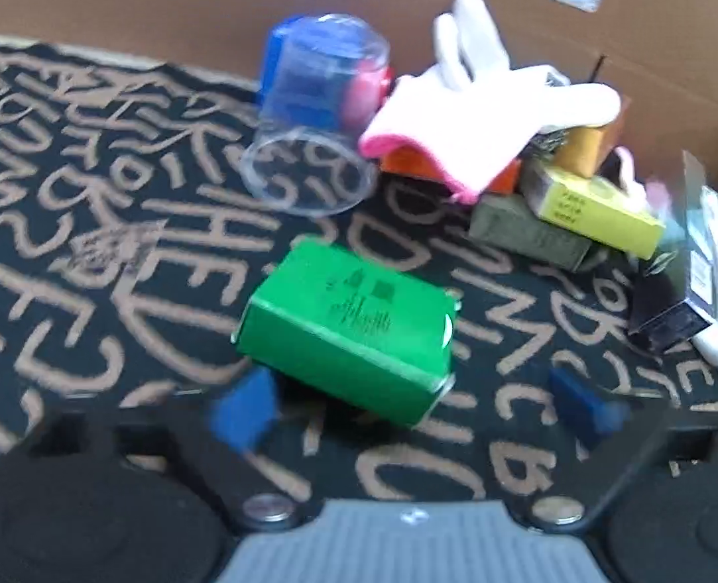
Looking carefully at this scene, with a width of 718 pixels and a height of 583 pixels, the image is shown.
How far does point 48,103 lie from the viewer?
24.8 cm

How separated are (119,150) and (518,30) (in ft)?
0.84

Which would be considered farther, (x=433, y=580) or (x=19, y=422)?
(x=19, y=422)

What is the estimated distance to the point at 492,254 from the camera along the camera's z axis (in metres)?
0.24

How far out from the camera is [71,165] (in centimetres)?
21.7

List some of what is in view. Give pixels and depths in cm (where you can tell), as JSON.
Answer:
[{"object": "green box", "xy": [349, 330], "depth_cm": 13.8}, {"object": "black box", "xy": [683, 281], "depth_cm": 19.4}, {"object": "clear cup", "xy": [312, 135]}]

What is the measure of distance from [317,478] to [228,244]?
10.8 cm

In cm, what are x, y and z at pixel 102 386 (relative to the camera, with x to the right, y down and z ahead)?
(-8.7, 3.3, 14.9)

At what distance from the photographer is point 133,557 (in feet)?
0.17

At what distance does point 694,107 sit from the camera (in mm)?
289

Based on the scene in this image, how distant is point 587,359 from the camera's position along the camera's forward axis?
0.676 feet

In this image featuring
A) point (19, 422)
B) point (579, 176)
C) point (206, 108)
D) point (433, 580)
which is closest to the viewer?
point (433, 580)

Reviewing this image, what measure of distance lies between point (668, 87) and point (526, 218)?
7.27 inches

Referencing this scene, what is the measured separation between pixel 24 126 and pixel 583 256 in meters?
0.34

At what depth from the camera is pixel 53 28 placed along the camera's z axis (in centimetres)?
30.2

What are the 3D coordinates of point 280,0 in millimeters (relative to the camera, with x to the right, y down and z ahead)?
(-57, -190, 283)

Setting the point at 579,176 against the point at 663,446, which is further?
the point at 579,176

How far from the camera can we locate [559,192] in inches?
8.30
